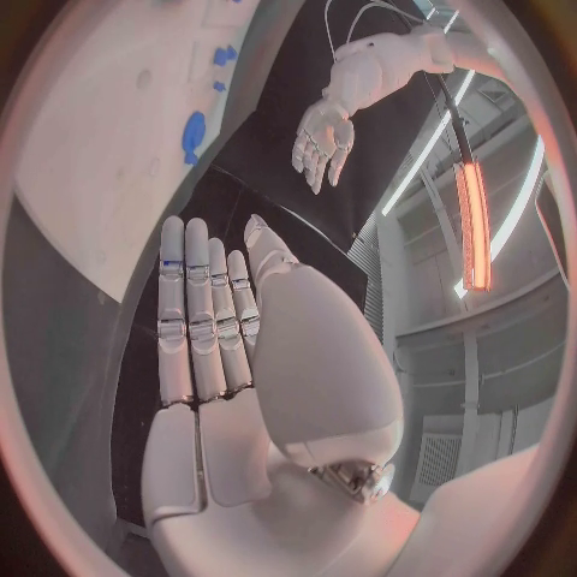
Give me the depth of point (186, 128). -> 195 millimeters
